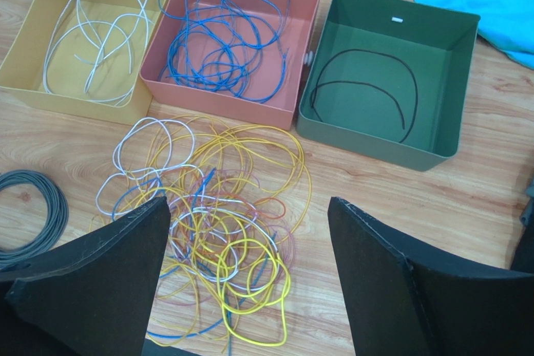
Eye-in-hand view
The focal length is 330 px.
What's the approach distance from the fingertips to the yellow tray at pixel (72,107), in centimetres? 25.4 centimetres
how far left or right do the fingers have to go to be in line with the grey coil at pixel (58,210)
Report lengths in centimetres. 23.7 centimetres to the left
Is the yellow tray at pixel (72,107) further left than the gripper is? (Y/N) Y
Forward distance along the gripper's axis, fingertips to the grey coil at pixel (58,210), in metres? 0.138 metres
